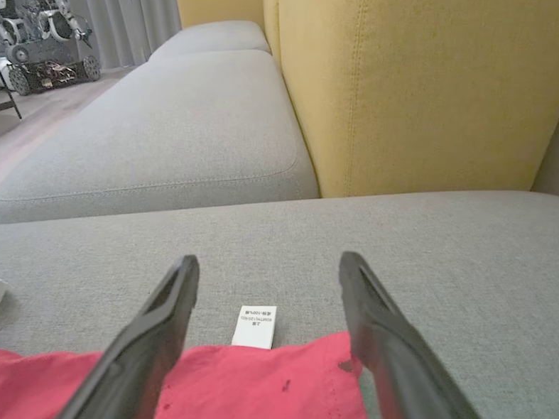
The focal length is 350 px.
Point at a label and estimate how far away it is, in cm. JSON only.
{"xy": [255, 327], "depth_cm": 24.3}
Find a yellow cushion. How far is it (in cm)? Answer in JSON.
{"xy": [432, 39], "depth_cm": 38.5}
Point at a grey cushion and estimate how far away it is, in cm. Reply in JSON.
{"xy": [186, 140], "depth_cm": 61.5}
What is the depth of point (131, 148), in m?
0.611
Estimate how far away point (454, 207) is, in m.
0.377
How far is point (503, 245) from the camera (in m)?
0.310
